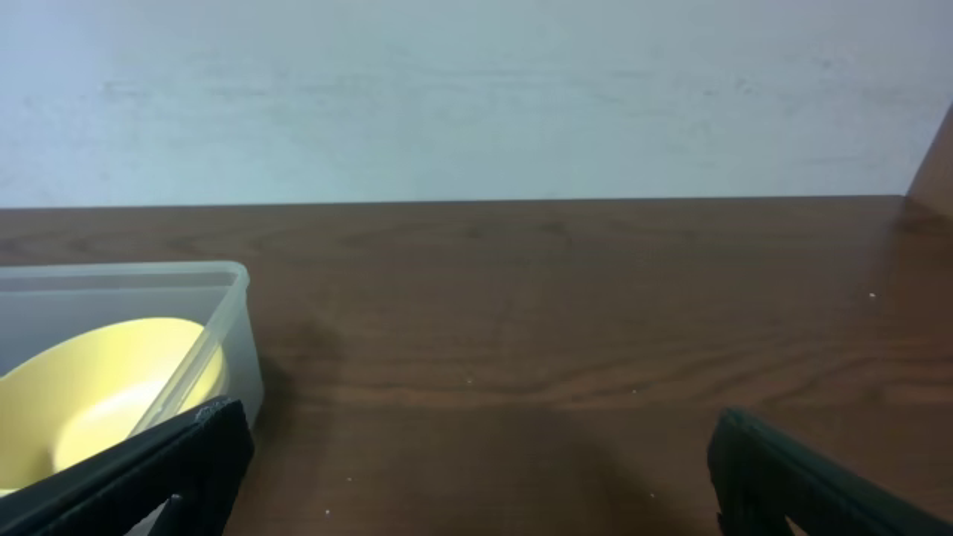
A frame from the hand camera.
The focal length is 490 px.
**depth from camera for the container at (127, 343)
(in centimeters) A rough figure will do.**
29

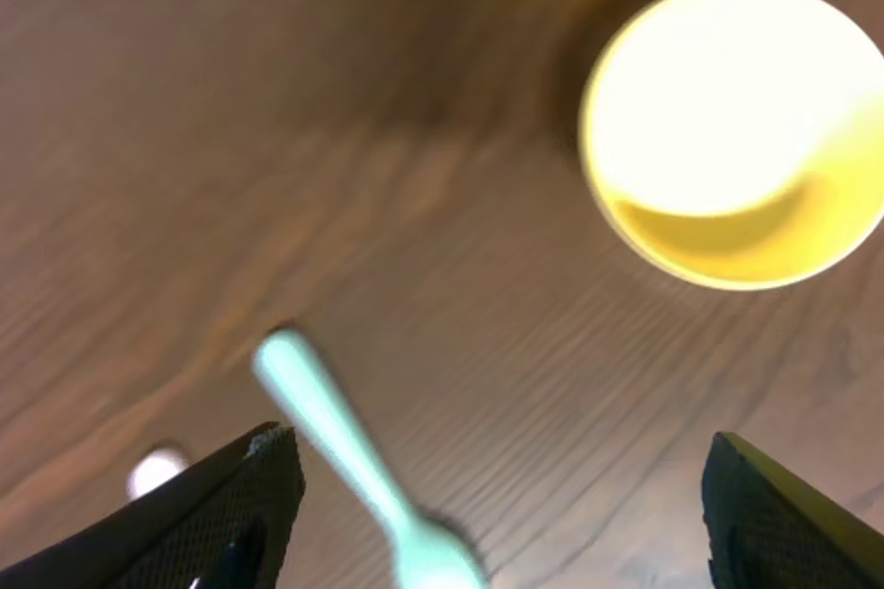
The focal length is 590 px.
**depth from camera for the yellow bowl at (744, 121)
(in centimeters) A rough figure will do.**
27

